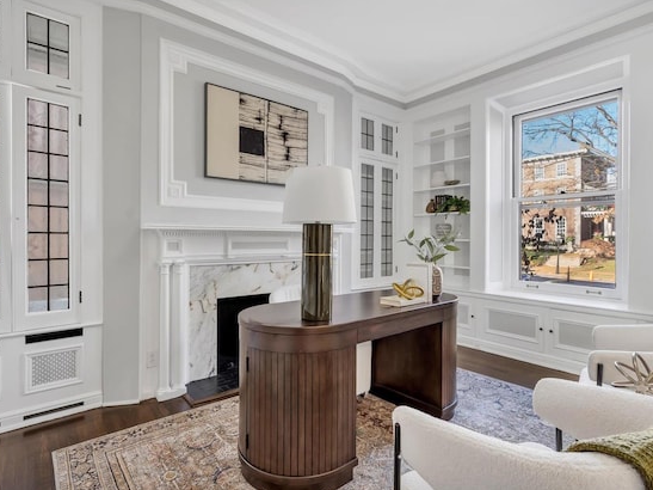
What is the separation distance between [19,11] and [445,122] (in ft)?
14.4

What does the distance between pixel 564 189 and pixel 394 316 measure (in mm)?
3062

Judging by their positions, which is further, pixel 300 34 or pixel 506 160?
pixel 506 160

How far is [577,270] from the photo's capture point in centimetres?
393

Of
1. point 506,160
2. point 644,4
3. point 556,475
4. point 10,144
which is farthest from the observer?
point 506,160

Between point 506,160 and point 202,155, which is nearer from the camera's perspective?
point 202,155

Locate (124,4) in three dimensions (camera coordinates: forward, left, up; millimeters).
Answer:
(2786, 1507, 1800)

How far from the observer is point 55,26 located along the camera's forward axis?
2.65 meters

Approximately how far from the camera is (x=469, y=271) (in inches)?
180

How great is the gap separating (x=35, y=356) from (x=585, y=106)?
5.33m

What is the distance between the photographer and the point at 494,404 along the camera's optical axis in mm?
2842

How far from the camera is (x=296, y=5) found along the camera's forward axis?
3.13 m

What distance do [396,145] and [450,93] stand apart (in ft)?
3.03

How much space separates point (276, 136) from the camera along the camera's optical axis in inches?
146

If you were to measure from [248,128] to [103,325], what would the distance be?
2.06 metres

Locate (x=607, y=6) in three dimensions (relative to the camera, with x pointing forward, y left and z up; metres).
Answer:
(3.11, -2.35, 2.00)

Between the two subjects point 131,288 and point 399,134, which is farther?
point 399,134

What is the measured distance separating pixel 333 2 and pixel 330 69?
3.02 feet

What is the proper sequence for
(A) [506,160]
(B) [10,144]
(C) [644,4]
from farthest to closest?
(A) [506,160], (C) [644,4], (B) [10,144]

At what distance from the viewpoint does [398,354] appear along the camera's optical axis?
2808mm

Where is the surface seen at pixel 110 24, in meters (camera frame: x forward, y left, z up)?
(2.77, 1.60, 1.64)

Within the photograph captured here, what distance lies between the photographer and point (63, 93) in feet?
8.74

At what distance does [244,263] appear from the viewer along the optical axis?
11.4ft
